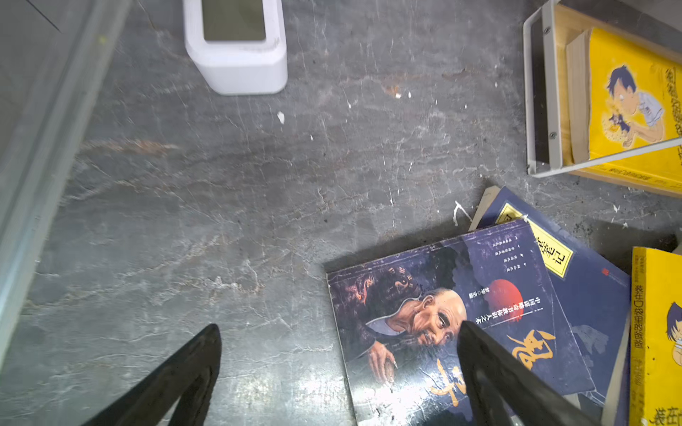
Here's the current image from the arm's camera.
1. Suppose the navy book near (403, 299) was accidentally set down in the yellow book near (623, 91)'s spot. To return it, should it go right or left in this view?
left
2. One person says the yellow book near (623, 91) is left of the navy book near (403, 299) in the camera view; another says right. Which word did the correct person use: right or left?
right
